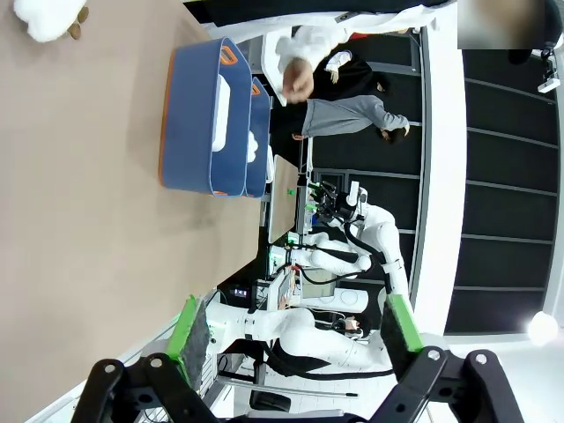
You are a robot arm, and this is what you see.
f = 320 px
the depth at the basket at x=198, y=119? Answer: Roughly 47.2 cm from the viewpoint.
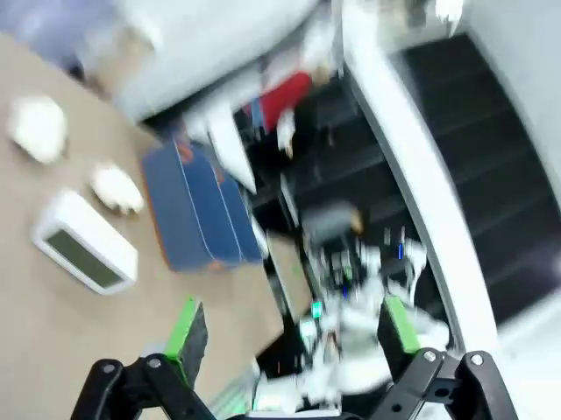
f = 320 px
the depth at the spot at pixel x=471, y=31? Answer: Roughly 403.2 cm from the viewpoint.
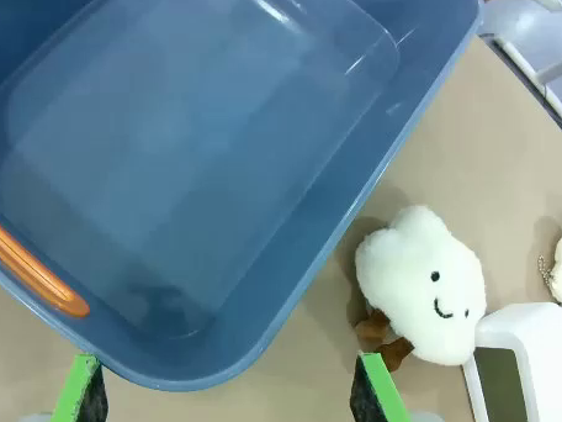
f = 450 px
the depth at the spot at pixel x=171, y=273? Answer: Roughly 27.1 cm from the viewpoint.
